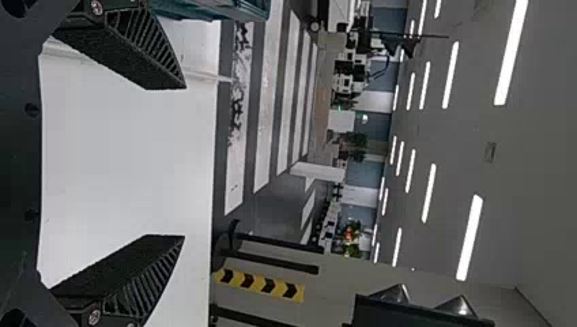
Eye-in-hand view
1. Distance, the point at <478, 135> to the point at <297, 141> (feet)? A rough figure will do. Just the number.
9
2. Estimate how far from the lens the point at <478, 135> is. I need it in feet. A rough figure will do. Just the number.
13
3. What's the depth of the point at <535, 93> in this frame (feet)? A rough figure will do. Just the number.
9
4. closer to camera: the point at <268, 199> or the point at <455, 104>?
point at <268, 199>
